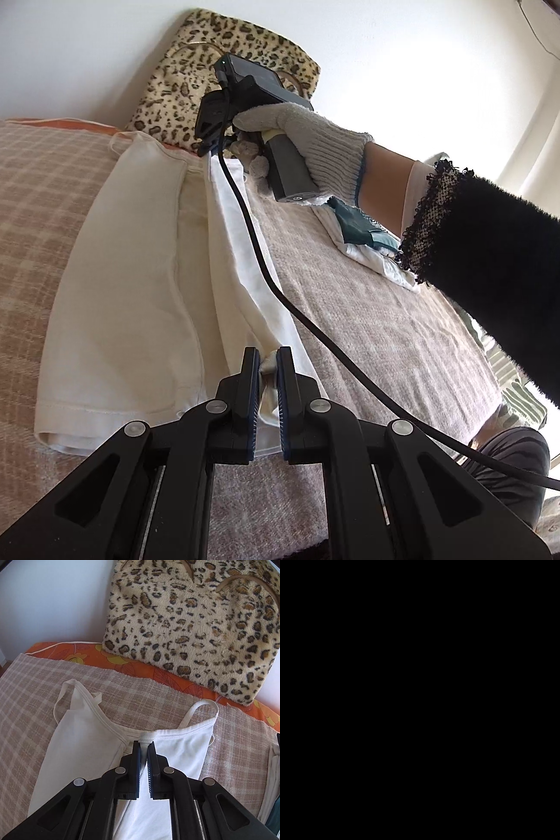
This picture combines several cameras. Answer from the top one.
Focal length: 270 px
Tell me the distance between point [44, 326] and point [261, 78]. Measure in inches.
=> About 10.1 in.
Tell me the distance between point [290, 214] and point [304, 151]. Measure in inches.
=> About 10.5 in.
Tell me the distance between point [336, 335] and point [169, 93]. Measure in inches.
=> About 22.2 in.
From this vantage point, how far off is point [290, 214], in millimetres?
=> About 453 mm.
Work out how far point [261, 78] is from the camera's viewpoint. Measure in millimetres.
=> About 186 mm.
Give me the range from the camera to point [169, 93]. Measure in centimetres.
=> About 42.4 cm.
